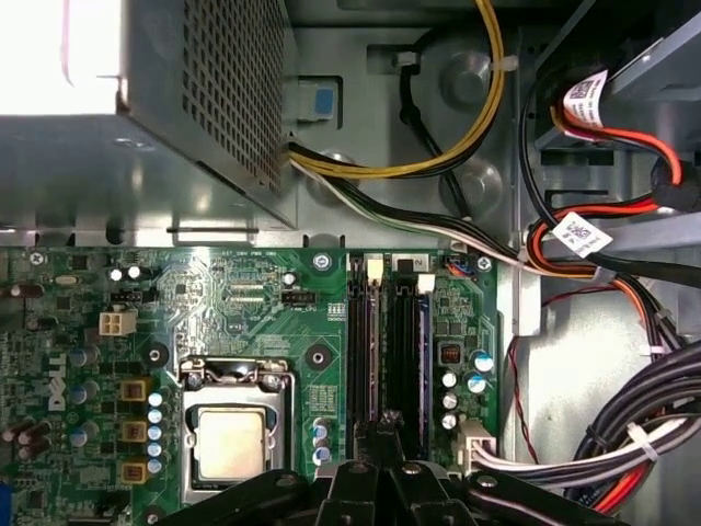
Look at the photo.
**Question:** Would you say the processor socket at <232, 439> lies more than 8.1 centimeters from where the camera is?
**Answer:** Yep

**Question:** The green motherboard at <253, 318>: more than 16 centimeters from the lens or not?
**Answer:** Yep

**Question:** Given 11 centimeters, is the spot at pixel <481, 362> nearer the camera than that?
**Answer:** Nope

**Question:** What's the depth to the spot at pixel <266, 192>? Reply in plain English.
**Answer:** I'd say 14.4 centimeters.

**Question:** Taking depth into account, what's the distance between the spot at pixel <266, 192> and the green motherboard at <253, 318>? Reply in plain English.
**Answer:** roughly 7.3 centimeters

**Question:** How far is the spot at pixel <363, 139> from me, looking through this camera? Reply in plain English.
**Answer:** That's 20.8 centimeters.

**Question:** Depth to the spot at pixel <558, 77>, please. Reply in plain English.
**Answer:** Its depth is about 14.6 centimeters.

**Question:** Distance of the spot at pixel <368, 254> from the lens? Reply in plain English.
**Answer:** Roughly 19.6 centimeters from the viewpoint.

